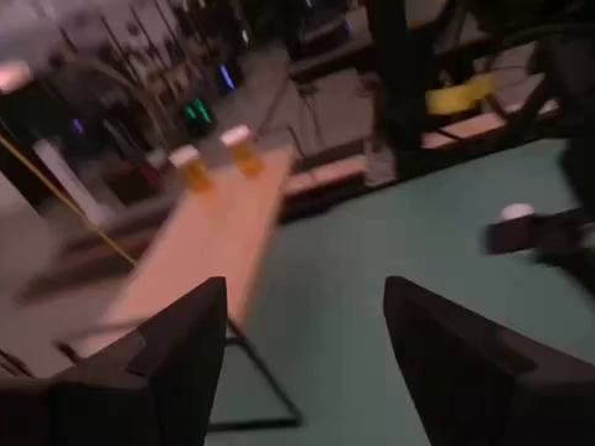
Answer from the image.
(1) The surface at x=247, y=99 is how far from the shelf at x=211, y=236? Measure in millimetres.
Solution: roughly 4681 mm
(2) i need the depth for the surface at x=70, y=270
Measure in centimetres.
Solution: roughly 332.5 cm
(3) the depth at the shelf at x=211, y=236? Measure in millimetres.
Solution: roughly 516 mm
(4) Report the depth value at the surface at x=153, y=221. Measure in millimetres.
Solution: roughly 3443 mm
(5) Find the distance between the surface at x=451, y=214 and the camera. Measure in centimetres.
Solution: roughly 59.3 cm
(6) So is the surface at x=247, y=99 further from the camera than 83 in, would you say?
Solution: yes
